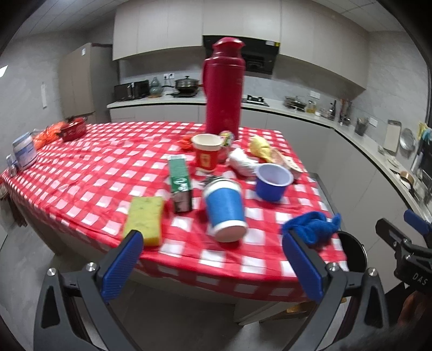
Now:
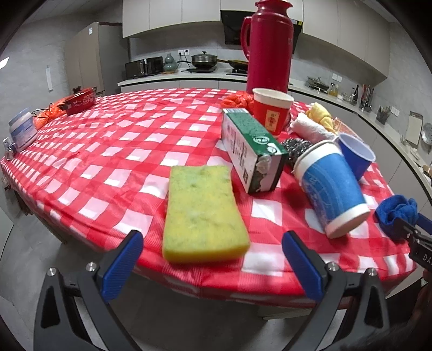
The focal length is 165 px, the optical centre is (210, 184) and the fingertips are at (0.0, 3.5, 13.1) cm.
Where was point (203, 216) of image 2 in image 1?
[141, 223]
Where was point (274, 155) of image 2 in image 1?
[182, 191]
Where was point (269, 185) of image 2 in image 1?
[186, 208]
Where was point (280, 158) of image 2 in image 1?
[187, 192]
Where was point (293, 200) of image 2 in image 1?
[202, 217]
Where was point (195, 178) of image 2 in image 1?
[143, 204]
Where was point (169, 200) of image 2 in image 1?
[128, 215]
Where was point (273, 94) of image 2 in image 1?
[207, 140]
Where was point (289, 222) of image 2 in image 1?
[193, 230]
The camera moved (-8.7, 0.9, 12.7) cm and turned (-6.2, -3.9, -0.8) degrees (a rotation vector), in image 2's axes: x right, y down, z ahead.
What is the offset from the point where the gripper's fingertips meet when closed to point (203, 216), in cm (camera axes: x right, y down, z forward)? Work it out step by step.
Match in image 1: (141, 223)
Lens distortion: too large to triangulate
Depth by eye ~ 12.7 cm
Right of the camera = (x - centre x) * depth / focal length = (203 - 210) * 12.7 / 165 = -0.5 cm
Down from the camera = (y - centre y) * depth / focal length = (216 - 184) * 12.7 / 165 = 2.5 cm
Offset = (right, down, depth) - fingertips = (-0.5, 2.5, 12.7) - (0.0, 3.5, 13.1) = (-0.5, -1.0, -0.4) cm
If I closed now, would that point be between the fingertips? maybe
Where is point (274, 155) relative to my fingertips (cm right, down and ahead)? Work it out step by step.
Match in image 1: (182, 191)
Lens distortion: small
Without the rotation = (182, 191) rotated by (6.2, 3.9, 0.8) degrees = (193, 173)
Parallax in x = 193 - 274 = -81 px
Pixels from centre = 193 - 210 = -17 px
Depth = (focal length * move right - pixels from centre * move ahead) / parallax = (165 * (-8.7) - (-17) * 12.7) / (-81) = (-1435.5 - (-215.9)) / (-81) = -1219.6 / (-81) = 15.1 cm
Right of the camera ~ 6.3 cm
Down from the camera ~ -2.8 cm
Offset = (right, down, depth) - fingertips = (6.3, -2.8, 15.1) - (0.0, 3.5, 13.1) = (6.3, -6.3, 2.0) cm
If I closed now, would that point be between the fingertips? no
